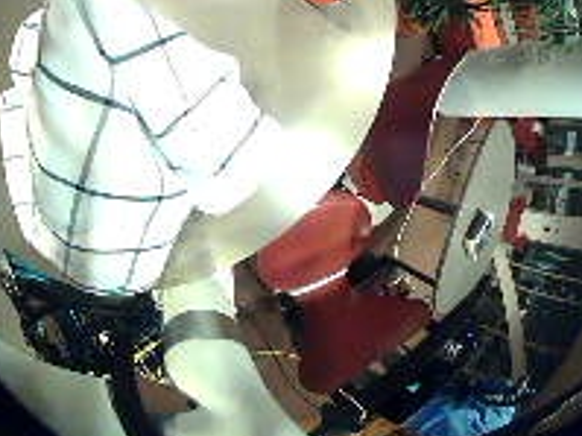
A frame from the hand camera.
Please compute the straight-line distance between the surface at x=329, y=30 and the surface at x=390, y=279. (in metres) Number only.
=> 1.418
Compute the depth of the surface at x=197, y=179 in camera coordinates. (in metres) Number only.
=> 0.188
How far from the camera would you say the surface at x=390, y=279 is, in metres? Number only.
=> 1.356
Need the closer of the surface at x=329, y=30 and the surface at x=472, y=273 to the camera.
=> surface at x=329, y=30
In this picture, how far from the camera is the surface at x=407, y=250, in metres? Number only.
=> 1.890
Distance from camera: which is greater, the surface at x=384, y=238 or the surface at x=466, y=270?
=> surface at x=384, y=238
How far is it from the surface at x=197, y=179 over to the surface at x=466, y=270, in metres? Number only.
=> 1.064
